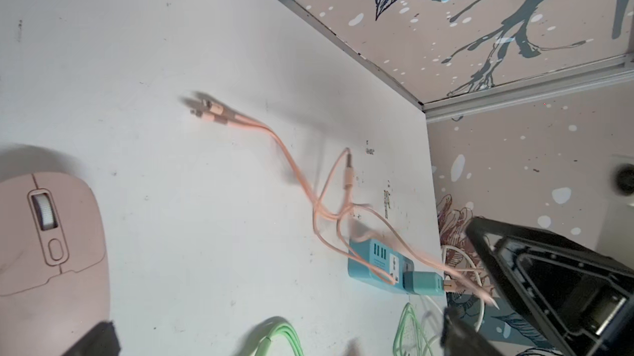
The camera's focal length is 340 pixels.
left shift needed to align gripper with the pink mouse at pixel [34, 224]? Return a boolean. True
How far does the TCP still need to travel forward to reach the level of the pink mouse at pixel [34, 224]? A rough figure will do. The remaining forward travel before the fingers are even with the pink mouse at pixel [34, 224] is 7 cm.
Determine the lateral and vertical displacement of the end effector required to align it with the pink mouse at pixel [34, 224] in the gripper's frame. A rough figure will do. In the end effector's frame, pointing the fingers straight at the pink mouse at pixel [34, 224] calls for a shift of 12 cm left and 2 cm down.
